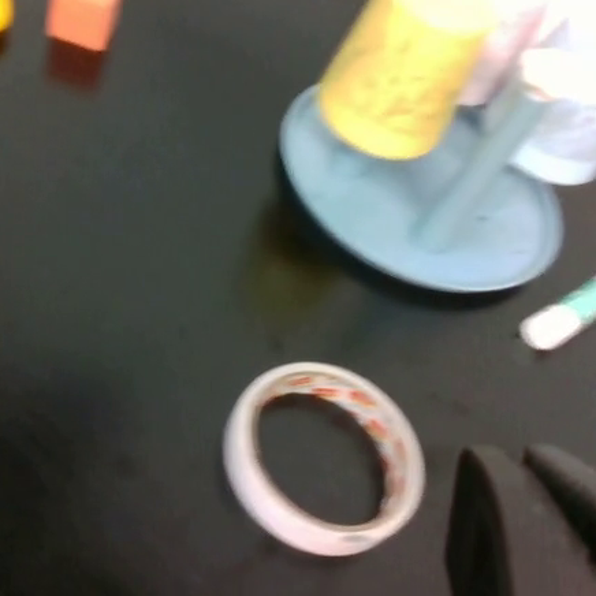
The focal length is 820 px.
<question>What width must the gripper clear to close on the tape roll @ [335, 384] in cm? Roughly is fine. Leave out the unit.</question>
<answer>9</answer>
